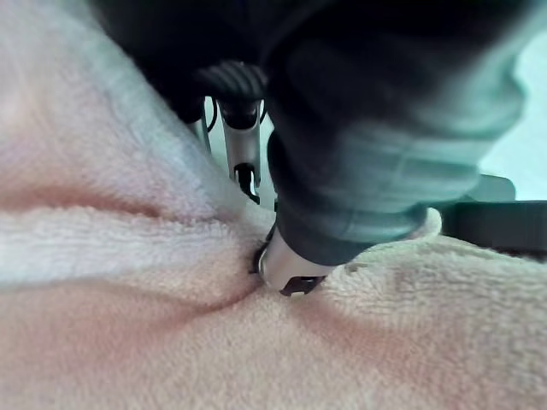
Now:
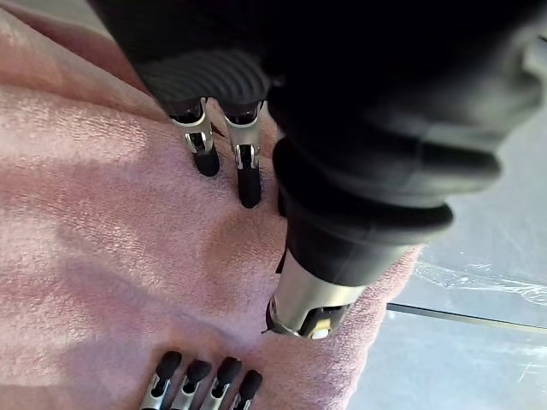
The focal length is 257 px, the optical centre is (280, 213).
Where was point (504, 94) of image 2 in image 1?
on the gripper
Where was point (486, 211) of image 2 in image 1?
out of view
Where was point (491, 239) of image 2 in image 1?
out of view
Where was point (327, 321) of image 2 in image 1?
on the gripper
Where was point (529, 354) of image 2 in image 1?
out of view
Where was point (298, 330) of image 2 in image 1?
on the gripper
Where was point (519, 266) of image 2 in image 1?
out of view
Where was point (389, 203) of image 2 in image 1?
on the gripper
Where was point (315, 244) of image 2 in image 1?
on the gripper
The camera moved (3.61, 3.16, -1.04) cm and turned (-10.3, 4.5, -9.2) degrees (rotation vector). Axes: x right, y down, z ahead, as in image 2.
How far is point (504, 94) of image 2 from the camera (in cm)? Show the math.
Same point in image 1: it moves with the camera, so can't triangulate
Estimated depth ≈ 4.1 cm
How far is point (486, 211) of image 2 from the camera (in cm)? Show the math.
Same point in image 1: out of view, so can't triangulate
Estimated depth ≈ 19.4 cm
